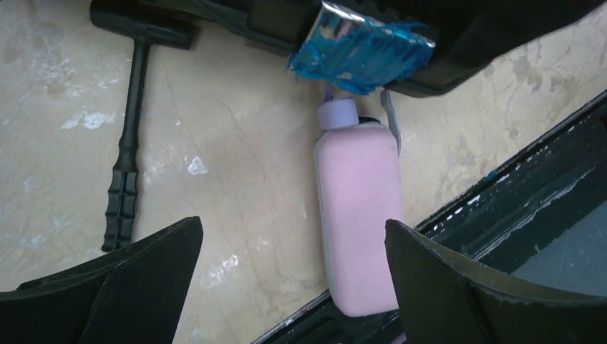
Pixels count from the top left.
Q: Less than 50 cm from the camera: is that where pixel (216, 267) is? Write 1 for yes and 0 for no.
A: 1
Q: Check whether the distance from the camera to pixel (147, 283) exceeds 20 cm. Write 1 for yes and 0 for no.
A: 0
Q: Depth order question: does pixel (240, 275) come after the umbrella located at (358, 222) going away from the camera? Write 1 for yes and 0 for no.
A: 1
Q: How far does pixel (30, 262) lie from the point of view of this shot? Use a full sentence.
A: Relative to the camera, pixel (30, 262) sits at a depth of 25.9 cm.
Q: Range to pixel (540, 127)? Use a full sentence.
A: The distance from the camera to pixel (540, 127) is 37.0 cm.
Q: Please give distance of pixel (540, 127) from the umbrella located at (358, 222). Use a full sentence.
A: The straight-line distance between pixel (540, 127) and the umbrella located at (358, 222) is 27.9 cm.
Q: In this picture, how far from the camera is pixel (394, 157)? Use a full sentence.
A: Along the camera's viewing axis, pixel (394, 157) is 26.6 cm out.
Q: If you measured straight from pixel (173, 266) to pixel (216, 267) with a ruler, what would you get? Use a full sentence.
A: The distance from pixel (173, 266) to pixel (216, 267) is 19.3 cm.
